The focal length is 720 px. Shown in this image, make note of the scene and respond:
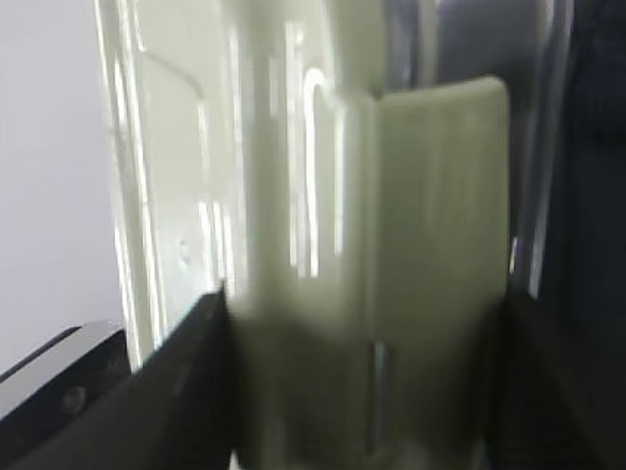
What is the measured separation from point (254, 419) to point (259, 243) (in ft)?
0.10

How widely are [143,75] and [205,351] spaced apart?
0.176 ft

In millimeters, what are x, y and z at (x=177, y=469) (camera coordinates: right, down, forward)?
(-14, 24, 80)

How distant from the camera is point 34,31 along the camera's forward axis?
25.42 inches

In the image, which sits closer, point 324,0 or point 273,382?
point 324,0

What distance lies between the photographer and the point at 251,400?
109 millimetres

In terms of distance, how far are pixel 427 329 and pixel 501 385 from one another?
0.054 ft

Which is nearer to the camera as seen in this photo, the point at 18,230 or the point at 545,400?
the point at 545,400

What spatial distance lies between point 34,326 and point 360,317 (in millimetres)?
731

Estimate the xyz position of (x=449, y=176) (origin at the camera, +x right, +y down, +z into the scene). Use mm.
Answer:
(17, -7, 89)

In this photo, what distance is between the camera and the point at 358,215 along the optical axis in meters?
0.09

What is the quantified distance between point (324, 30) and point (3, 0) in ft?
2.09

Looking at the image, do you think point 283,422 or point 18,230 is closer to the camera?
point 283,422

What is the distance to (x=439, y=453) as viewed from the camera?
10.5cm

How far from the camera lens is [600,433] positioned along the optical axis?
0.08 metres

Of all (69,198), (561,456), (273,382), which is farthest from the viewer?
(69,198)

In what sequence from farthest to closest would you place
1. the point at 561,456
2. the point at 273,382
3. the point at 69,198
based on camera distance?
the point at 69,198 → the point at 273,382 → the point at 561,456

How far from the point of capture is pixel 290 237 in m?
0.09

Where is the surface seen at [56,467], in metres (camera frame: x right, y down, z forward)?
(-0.024, 0.022, 0.074)

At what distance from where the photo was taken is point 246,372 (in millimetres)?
109

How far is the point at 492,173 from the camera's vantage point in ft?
0.30

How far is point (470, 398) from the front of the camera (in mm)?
104
